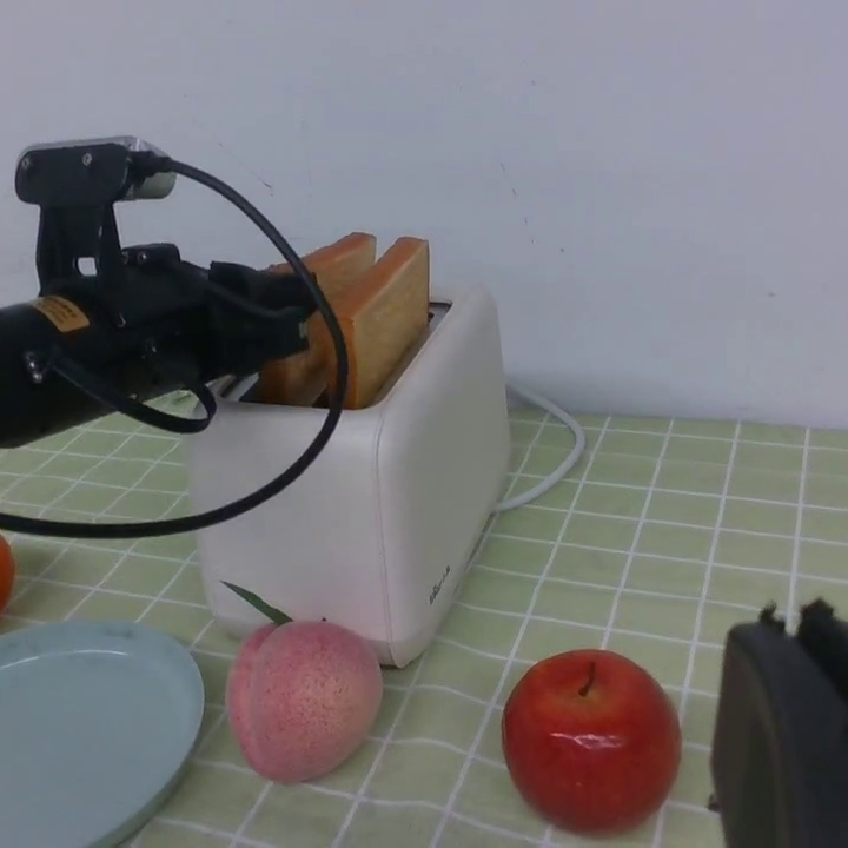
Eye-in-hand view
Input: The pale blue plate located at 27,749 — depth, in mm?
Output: I'd say 583 millimeters.
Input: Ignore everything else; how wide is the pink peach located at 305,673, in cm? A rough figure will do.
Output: roughly 8 centimeters
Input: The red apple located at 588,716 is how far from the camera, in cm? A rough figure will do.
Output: About 47 centimeters.
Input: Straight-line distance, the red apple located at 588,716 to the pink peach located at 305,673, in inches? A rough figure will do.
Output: They're about 5 inches apart.
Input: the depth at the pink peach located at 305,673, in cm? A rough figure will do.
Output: The camera is 52 centimeters from the pink peach located at 305,673.
